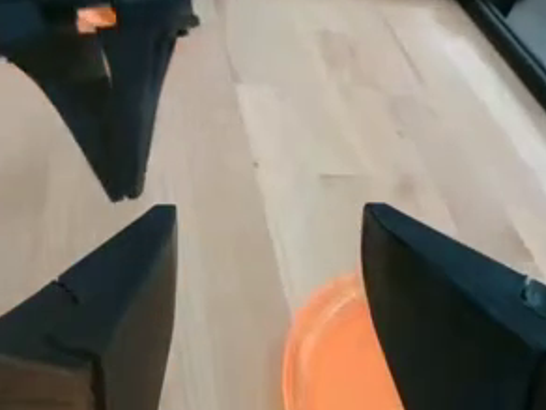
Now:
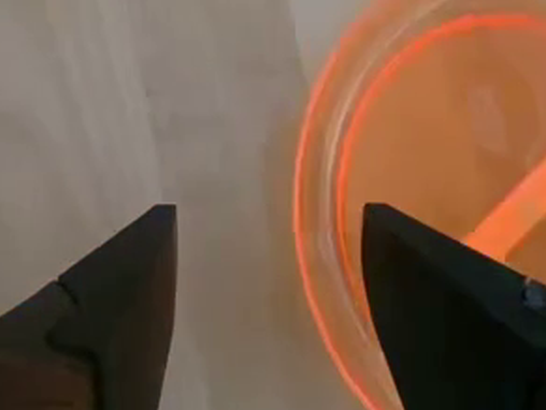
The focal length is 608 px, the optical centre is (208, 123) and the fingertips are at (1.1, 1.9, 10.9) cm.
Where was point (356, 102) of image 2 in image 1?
[315, 343]
